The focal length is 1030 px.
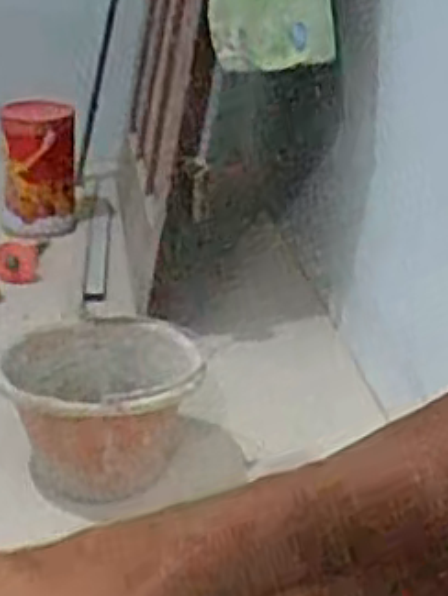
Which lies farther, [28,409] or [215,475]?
[215,475]

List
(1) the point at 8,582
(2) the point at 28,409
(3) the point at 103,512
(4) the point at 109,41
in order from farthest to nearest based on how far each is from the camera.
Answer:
(4) the point at 109,41 → (3) the point at 103,512 → (2) the point at 28,409 → (1) the point at 8,582

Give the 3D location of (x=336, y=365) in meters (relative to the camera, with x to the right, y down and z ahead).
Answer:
(0.193, 0.115, 1.757)

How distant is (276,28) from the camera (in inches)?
55.30

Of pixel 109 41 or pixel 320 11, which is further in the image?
pixel 109 41

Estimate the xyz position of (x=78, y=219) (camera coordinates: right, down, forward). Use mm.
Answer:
(-302, -164, 2131)

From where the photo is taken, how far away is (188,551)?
35.1cm

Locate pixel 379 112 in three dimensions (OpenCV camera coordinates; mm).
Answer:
(236, -282, 1547)

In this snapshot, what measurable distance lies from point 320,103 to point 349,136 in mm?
92

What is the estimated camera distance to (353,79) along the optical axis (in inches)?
61.37

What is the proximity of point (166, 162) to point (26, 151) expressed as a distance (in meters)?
0.418

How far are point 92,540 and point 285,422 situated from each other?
137.7 cm

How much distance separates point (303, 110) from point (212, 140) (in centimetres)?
15.1

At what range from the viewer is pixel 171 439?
1307 mm

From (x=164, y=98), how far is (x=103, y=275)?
0.425m

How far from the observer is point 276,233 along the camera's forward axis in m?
1.636

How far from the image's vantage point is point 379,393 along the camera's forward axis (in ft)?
5.972

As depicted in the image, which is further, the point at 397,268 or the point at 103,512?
the point at 397,268

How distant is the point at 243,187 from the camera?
158.2 cm

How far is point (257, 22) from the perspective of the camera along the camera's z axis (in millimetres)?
1393

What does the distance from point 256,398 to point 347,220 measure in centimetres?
32.6

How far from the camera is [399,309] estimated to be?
1771 mm

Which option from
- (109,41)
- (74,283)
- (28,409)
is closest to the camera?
(28,409)
